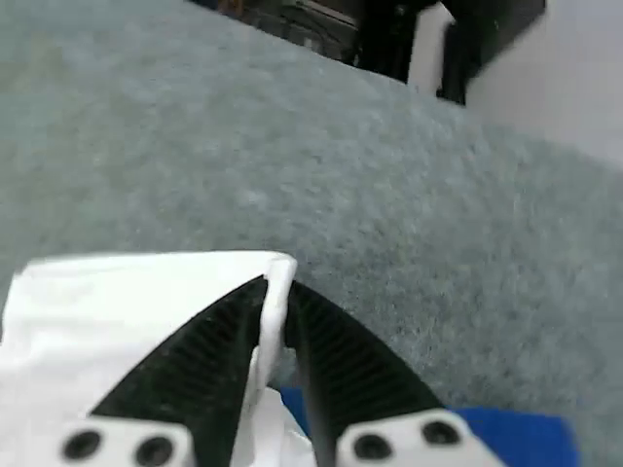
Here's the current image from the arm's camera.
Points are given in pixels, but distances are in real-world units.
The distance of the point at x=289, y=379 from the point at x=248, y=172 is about 11.6 cm.
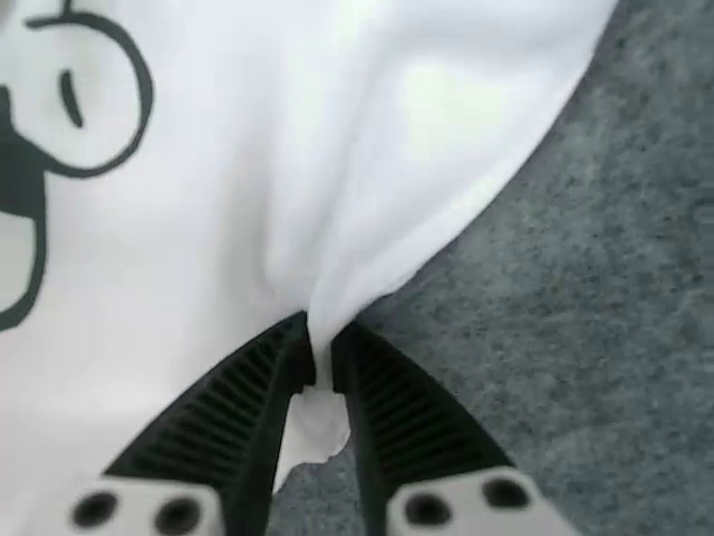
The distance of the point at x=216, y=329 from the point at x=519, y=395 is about 9.0 cm.
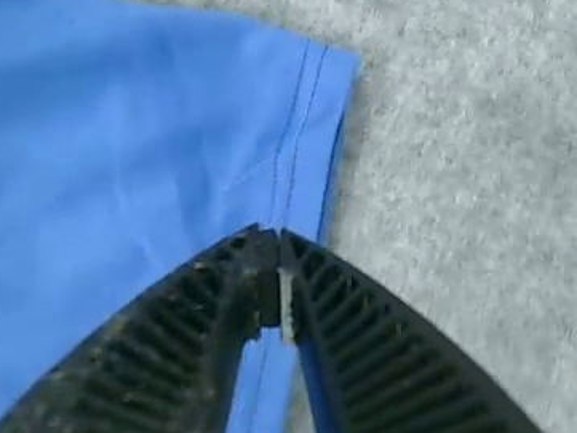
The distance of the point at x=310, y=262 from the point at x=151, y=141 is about 11.9 cm.
